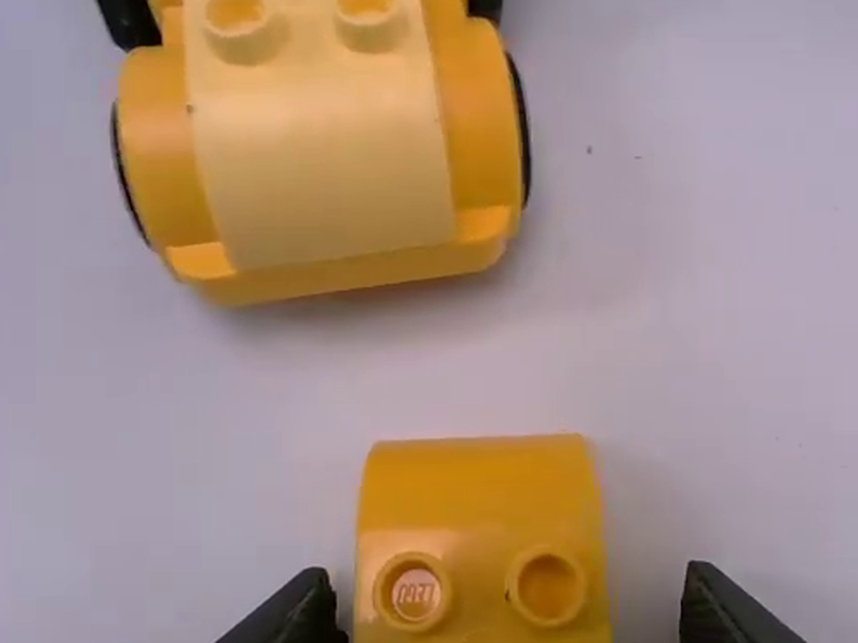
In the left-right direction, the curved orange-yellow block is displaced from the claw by 0.3 centimetres left.
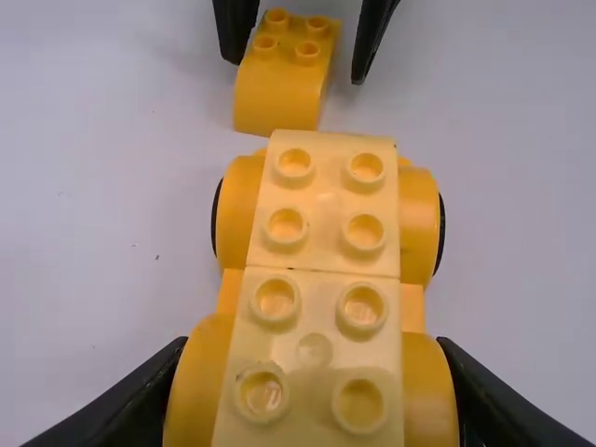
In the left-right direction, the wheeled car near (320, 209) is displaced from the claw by 0.3 centimetres right.
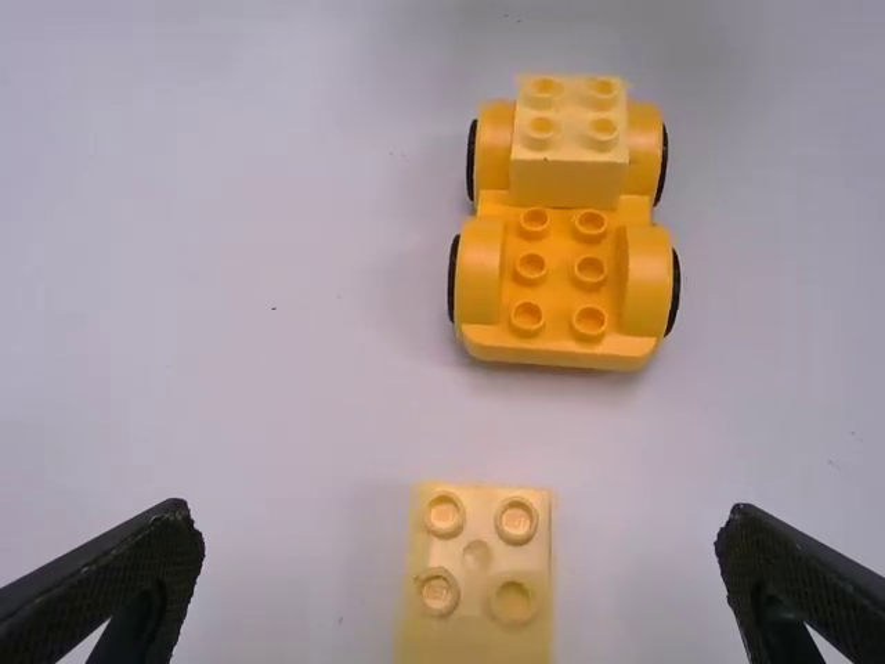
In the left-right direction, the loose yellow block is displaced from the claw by 0.4 centimetres right.
